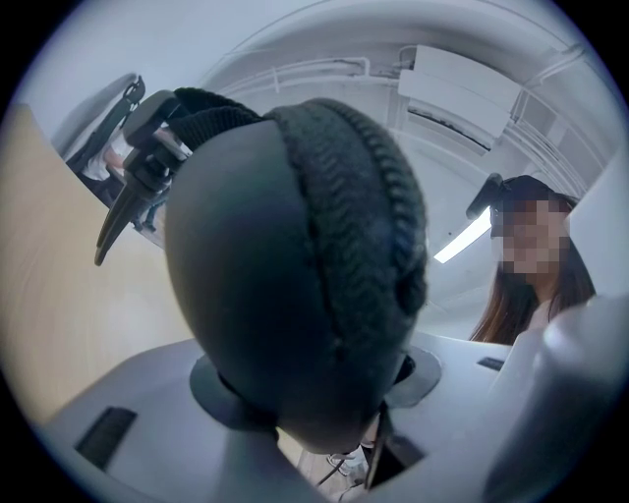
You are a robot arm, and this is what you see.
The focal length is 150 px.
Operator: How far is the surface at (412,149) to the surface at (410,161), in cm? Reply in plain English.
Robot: distance from the surface at (412,149) to the surface at (410,161) is roughly 17.8 cm
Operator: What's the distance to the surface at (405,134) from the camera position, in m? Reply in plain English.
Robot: Looking through the camera, the surface at (405,134) is about 1.277 m away.
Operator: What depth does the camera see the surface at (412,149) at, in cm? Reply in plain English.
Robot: The surface at (412,149) sits 164.4 cm from the camera.
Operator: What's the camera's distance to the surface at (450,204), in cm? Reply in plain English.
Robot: In this image, the depth of the surface at (450,204) is roughly 171.8 cm.
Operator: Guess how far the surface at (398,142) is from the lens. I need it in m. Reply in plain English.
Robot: From the viewpoint of this photo, the surface at (398,142) is 1.692 m away.
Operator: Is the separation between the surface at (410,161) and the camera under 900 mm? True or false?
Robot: False.
